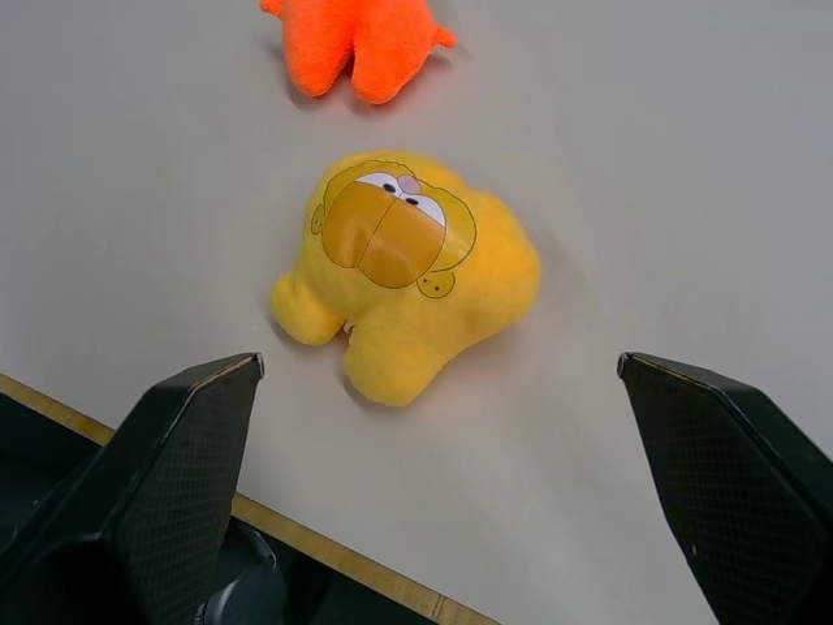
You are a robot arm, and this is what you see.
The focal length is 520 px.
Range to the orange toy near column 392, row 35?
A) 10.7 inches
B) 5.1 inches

A)

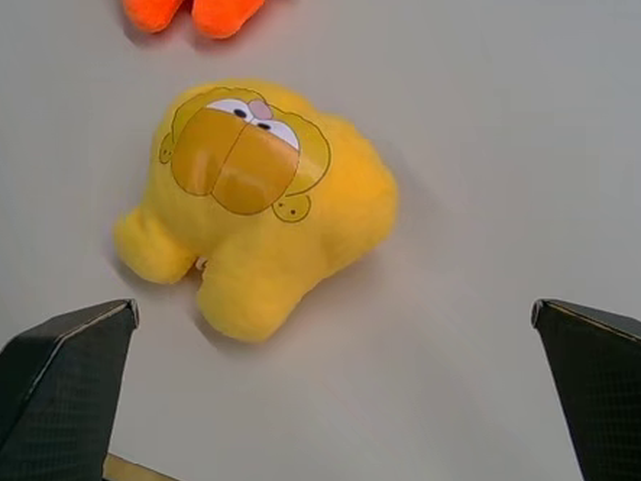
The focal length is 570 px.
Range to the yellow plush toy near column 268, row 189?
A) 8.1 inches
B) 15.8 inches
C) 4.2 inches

A)

